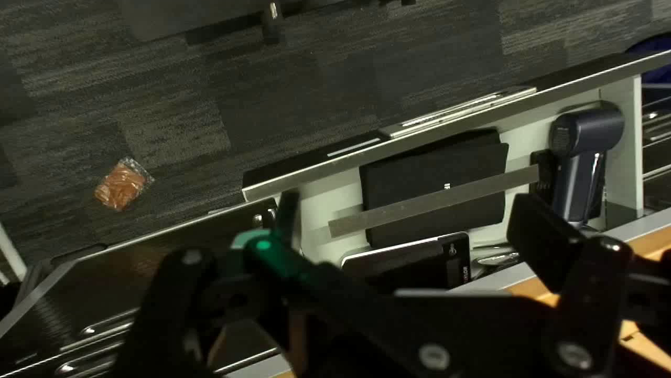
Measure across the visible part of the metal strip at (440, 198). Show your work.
Actual size: about 31.8 cm
Opposite edges: (330, 229), (538, 172)
Apparent size = sqrt((538 - 330)^2 + (229 - 172)^2) = 216 px
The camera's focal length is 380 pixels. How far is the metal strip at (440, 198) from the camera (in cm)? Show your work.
Distance from the camera = focal length * actual size / apparent size = 380 * 31.8 / 216 = 55.9 cm
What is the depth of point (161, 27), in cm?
53.7
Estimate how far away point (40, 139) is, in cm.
117.3
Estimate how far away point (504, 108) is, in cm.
48.0
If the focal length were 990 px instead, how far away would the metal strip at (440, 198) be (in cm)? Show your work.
Distance from the camera = focal length * actual size / apparent size = 990 * 31.8 / 216 = 145.8 cm
